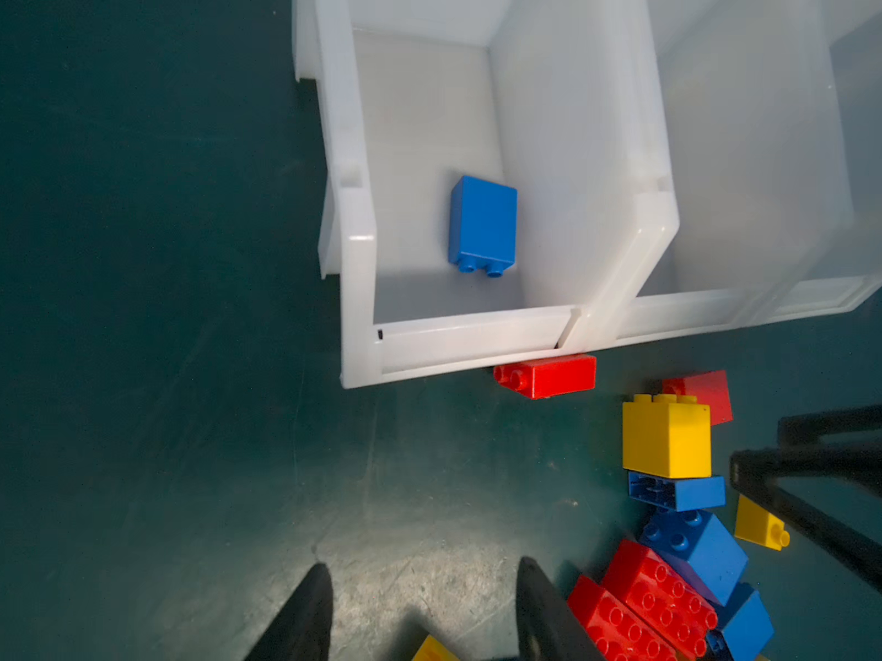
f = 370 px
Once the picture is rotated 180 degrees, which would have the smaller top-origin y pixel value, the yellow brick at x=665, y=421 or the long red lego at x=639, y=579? The long red lego.
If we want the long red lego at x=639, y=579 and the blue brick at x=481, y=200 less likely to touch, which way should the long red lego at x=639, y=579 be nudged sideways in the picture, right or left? Right.
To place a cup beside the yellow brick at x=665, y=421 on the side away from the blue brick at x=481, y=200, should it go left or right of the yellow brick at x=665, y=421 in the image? Right.
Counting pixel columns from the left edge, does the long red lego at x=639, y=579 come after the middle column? Yes.
